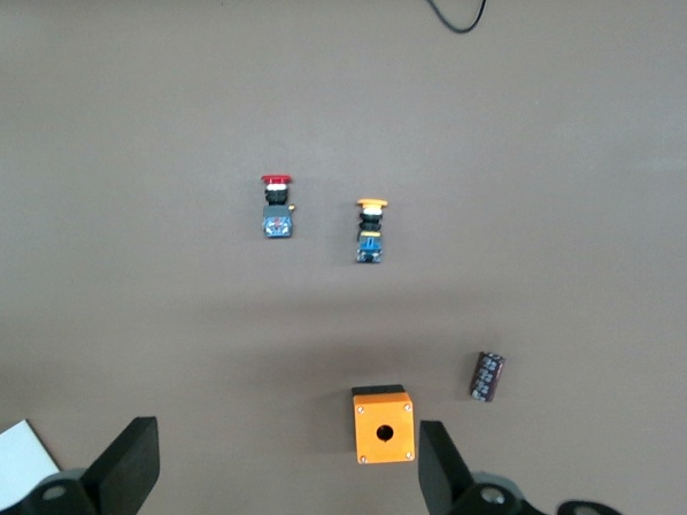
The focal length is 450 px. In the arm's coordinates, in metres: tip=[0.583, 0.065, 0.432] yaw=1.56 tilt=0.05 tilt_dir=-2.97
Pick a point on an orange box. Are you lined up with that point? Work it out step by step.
Orange box: pixel (384, 408)
Going straight down, the gripper lands at: (314, 292)
Error right in the picture ≈ 0.086 m
Error up in the picture ≈ -0.141 m
Picture right, in the arm's axes = (cos(yaw), sin(yaw)) = (cos(1.56), sin(1.56)) = (0.011, 1.000)
Picture up, in the arm's axes = (-sin(yaw), cos(yaw)) = (-1.000, 0.011)
Move = error right × picture right + error up × picture up = 0.086 × (0.011, 1.000) + (-0.141) × (-1.000, 0.011) = (0.142, 0.084) m
New position = tip + move = (0.583, 0.065) + (0.142, 0.084) = (0.725, 0.149) m
Distance to move = √(0.142² + 0.084²) = 0.165 m
Lined up (within 0.02 m)? 0.165 ≥ 0.02, so no
